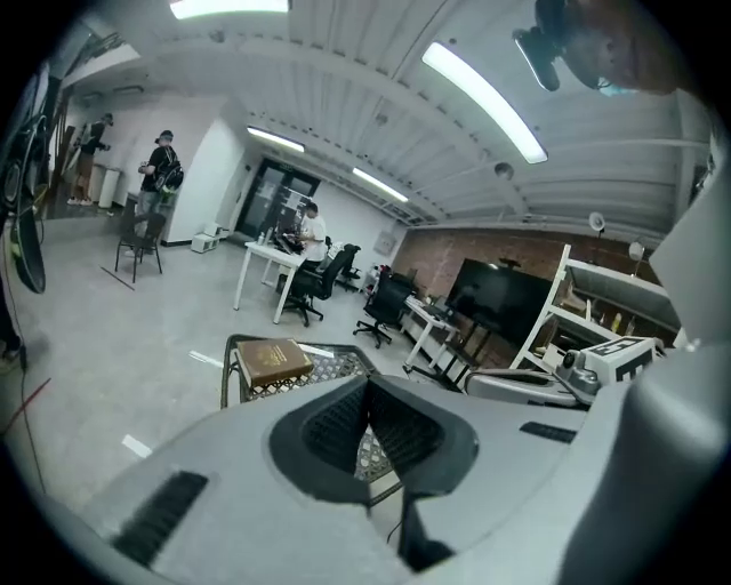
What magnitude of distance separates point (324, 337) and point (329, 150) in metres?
3.469

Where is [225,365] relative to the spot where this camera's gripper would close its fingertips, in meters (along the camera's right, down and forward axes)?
(-0.423, 0.168, 0.299)

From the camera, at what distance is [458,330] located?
7.693 ft

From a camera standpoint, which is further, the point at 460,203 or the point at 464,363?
the point at 460,203

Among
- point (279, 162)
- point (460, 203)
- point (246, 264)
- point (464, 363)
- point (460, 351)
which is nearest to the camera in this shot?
point (246, 264)

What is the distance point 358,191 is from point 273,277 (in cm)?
322.3

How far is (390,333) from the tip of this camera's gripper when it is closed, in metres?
3.262

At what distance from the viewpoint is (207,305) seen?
58.15 inches

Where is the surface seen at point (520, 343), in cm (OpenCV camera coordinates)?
(145.2, 49.5, 126.4)

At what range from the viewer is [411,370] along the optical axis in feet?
7.104

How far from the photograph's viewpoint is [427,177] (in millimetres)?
2731

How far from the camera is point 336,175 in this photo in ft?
13.575

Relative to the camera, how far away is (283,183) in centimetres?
430.8

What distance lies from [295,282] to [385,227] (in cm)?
394.5

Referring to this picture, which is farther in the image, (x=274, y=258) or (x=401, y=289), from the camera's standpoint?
(x=401, y=289)

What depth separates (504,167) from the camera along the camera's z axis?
3.891 ft

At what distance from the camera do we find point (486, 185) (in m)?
2.073

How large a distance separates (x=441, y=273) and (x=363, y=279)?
8.471 feet

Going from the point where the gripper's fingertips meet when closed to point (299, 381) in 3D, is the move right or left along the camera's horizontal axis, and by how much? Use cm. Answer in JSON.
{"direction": "left", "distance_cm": 23.0}

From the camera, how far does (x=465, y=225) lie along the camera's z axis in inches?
118.40

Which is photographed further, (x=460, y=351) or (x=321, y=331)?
(x=321, y=331)

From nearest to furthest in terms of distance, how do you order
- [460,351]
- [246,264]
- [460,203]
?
[246,264]
[460,351]
[460,203]

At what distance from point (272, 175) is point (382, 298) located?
479.6 centimetres

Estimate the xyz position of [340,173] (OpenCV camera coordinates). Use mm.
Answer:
(-586, -2837, 3677)

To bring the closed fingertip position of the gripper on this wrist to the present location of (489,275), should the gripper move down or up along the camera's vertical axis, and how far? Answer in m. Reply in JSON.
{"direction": "up", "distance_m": 0.227}

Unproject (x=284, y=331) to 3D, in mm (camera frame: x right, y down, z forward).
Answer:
(-896, 461, 1803)

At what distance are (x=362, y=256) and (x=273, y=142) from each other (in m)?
3.942
